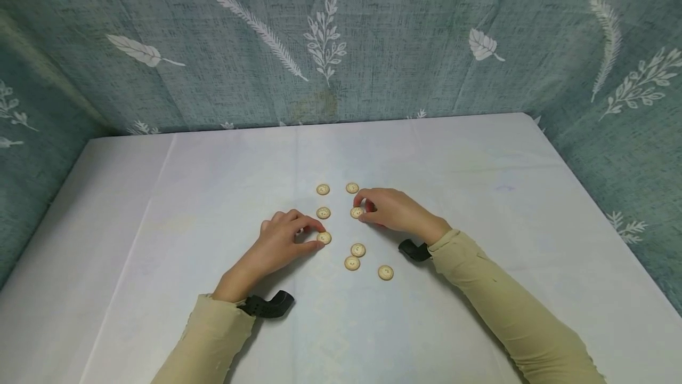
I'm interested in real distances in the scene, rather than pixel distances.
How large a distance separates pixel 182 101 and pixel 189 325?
0.472 metres

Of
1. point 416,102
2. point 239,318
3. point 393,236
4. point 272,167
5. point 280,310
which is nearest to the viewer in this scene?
point 239,318

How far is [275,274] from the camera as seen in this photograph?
0.408 meters

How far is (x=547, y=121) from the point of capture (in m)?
0.599

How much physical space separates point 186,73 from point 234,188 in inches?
10.22

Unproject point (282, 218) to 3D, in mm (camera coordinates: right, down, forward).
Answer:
(-110, 49, 425)

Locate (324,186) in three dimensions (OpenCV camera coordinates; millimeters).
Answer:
(-48, -11, 491)

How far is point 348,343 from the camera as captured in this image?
1.165 ft

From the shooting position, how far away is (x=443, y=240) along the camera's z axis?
1.121 feet

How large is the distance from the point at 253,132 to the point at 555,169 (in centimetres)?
63.6

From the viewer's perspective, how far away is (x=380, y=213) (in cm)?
40.0

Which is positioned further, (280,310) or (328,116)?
(328,116)

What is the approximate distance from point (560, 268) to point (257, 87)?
25.62 inches

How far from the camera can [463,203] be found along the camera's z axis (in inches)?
19.16

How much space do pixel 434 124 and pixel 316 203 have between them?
35.1 centimetres

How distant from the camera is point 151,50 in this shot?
45.0cm

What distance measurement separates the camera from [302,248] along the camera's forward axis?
396 millimetres

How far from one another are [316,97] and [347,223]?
305 mm

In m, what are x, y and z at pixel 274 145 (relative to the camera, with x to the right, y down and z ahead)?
(-0.157, -0.109, 0.543)

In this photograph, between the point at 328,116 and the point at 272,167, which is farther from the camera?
the point at 328,116

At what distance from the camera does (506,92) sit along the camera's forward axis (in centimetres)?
58.1

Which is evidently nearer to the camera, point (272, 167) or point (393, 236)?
point (393, 236)

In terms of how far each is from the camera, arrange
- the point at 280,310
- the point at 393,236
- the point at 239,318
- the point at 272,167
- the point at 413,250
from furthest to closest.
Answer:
the point at 272,167 → the point at 393,236 → the point at 413,250 → the point at 280,310 → the point at 239,318
